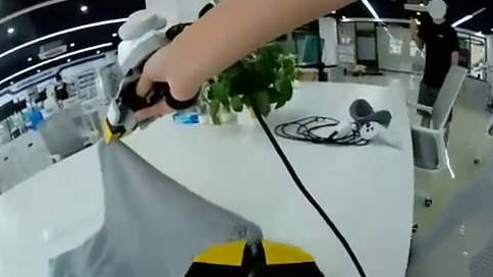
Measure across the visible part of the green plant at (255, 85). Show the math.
Actual size ≈ 36.7 cm
Opposite edges: (209, 113), (296, 62)
Apparent size = √((296 - 209)² + (113 - 62)²) = 101 px
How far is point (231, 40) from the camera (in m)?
0.155
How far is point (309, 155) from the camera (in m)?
0.564
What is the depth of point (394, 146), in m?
0.563
